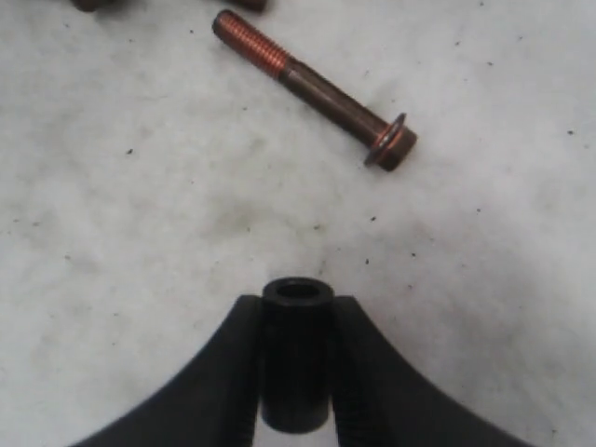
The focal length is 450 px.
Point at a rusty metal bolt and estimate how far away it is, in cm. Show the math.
Pixel: (318, 88)
Edges: (223, 43), (408, 153)
Span in pixels = sqrt((408 - 223)^2 + (153 - 43)^2) = 215 px
Actual span: about 7.2 cm
Distance = focal length * actual span / span in pixels = 450 * 7.2 / 215 = 15.1 cm
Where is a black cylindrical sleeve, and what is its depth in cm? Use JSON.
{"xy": [298, 368], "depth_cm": 10.6}
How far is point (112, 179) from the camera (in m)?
0.158
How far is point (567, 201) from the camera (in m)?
0.165
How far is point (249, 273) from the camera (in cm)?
16.2
